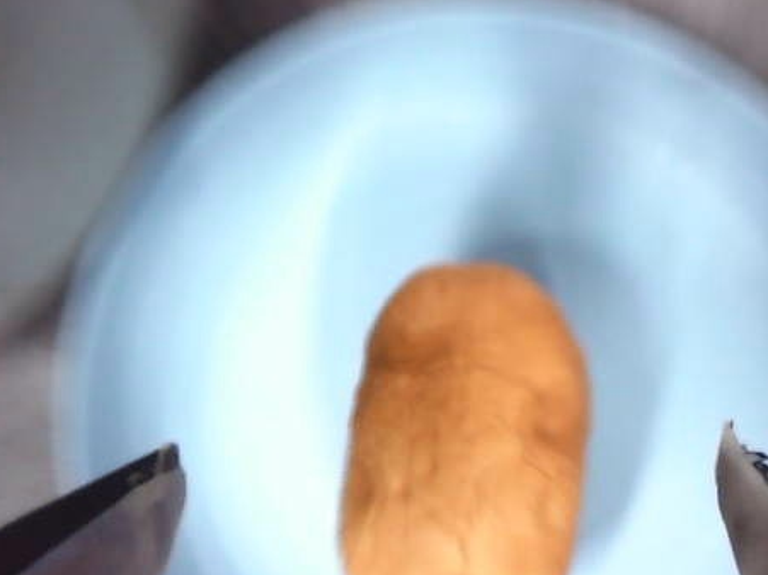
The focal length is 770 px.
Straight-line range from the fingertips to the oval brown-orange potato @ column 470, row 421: 0.7 inches.
